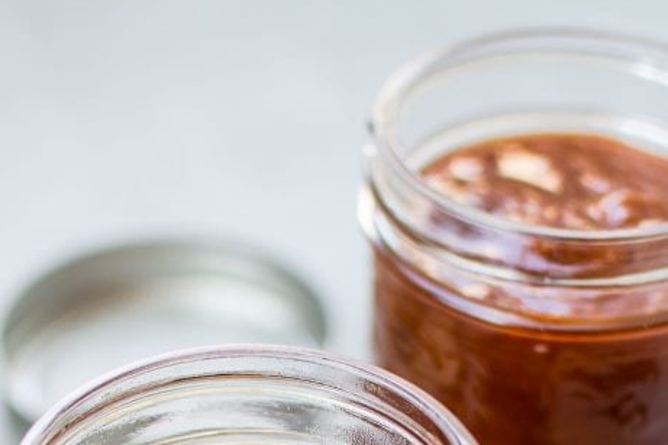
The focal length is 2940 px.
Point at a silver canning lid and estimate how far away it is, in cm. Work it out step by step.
Position in the image: (148, 312)
Edges: (2, 344), (305, 281)
Size in pixels = √((305 - 2)² + (344 - 281)²) = 309 px
Real size ≈ 6.5 cm
Depth = focal length · real size / size in pixels = 2940 · 6.5 / 309 = 61.8 cm
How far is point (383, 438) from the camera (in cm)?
46.5
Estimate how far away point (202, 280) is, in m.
0.632
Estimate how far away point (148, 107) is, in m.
0.691
